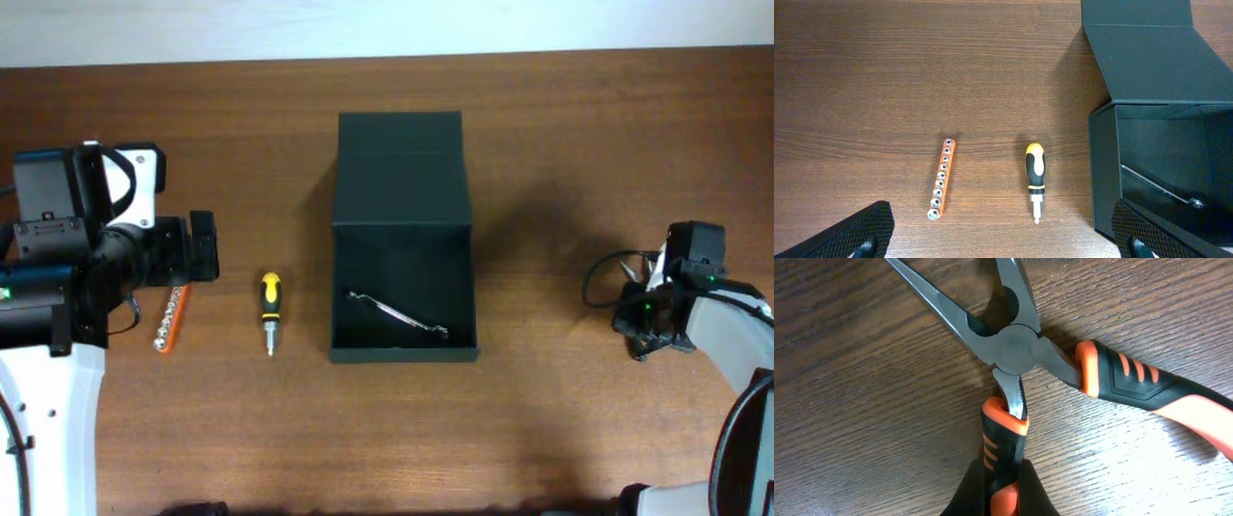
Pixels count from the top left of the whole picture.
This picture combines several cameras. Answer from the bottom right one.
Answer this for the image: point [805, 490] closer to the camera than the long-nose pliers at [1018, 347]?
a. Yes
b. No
b. No

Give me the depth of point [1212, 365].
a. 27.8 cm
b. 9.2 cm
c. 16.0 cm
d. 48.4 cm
b. 9.2 cm

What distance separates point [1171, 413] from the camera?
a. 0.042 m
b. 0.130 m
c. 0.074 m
c. 0.074 m

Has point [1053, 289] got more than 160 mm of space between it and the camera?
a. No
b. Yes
a. No

